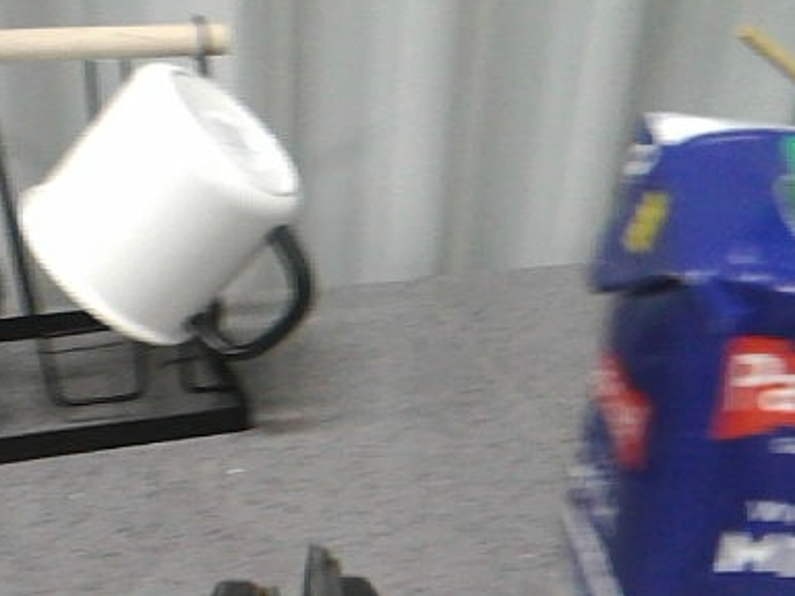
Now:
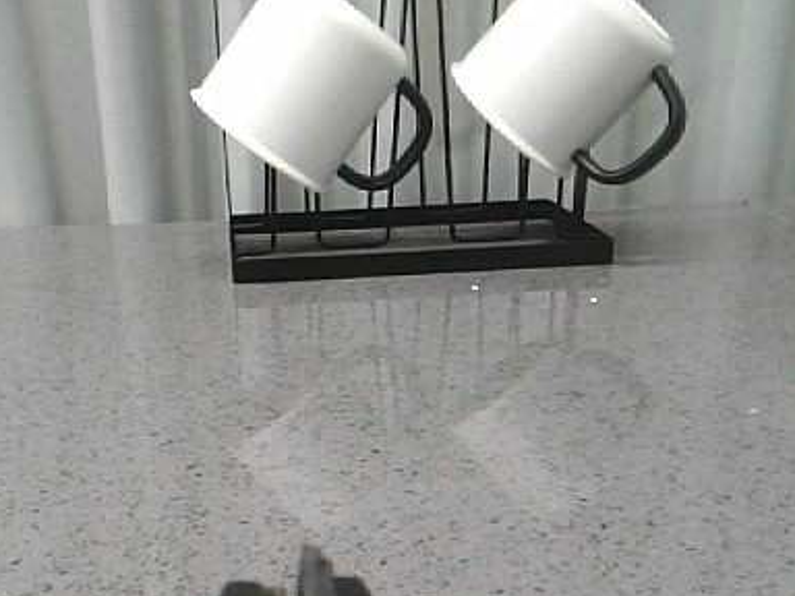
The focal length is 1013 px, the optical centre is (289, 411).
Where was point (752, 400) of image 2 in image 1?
out of view
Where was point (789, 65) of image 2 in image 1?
[461, 129]
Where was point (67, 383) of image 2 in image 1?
out of view
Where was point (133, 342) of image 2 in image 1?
out of view
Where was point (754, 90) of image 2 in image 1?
[424, 158]
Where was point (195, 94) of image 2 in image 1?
out of view
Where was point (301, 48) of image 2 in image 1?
out of view
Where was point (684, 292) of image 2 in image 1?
[323, 497]
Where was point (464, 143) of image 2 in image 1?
hidden
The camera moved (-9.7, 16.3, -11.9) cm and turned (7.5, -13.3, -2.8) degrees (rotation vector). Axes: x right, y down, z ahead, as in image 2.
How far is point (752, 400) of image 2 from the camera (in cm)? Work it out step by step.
Same point in image 1: out of view, so can't triangulate
Estimated depth: about 40.6 cm
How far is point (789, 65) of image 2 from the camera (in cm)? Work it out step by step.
Same point in image 1: (461, 129)
Lens distortion: small
Without the rotation = (461, 129) rotated by (-7.5, 13.3, 2.8) degrees = (721, 268)
Disparity in y = 268 - 65 = 203 px
Pixels from centre = 268 - 411 = -143 px
Depth = (focal length * move down - pixels from centre * move ahead) / disparity = (1013 * 16.3 - (-143) * (-11.9)) / 203 = (16511.9 - 1701.7) / 203 = 14810.2 / 203 = 73.0 cm
